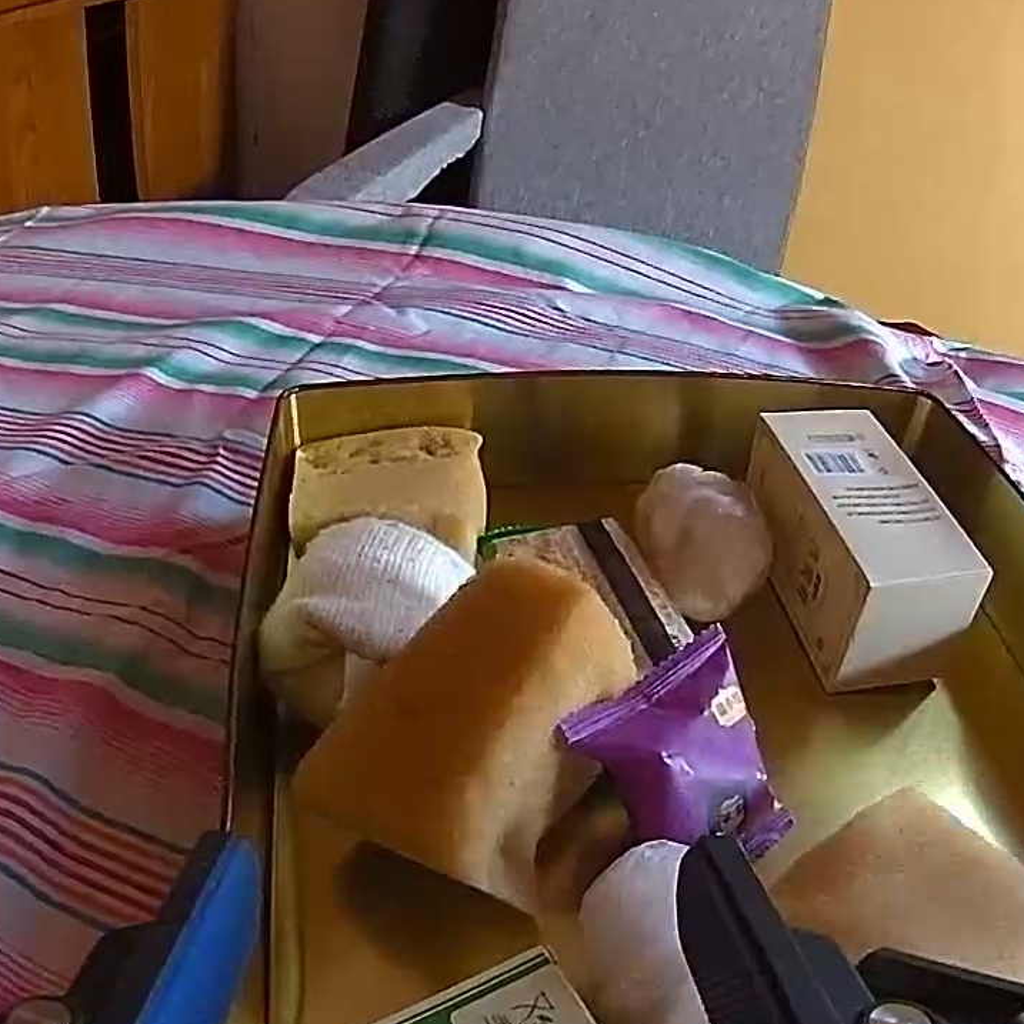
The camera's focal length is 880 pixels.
[request] Which of the tan sponge block at (x=442, y=761) or the white ball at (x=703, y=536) survives longer if the picture is cropped upward from its bottom?
[reply] the white ball
[request] In a frame centered on the purple snack packet at (x=680, y=749) with image x pointing right, is the x coordinate of the tan sponge block at (x=442, y=761) positive or negative?
[reply] negative
[request] Where would you grab the white ball, its left or right side, to pull it in toward the middle of the image?
[reply] left
[request] Sliding the white ball straight sideways in the image until it meets the tan sponge block at (x=442, y=761), which direction would it travel: left or right?
[reply] left
[request] Suppose a lens blur is added that grows stronger with distance from the camera. Which of the purple snack packet at (x=680, y=749) or the white ball would be less blurred?
[reply] the purple snack packet
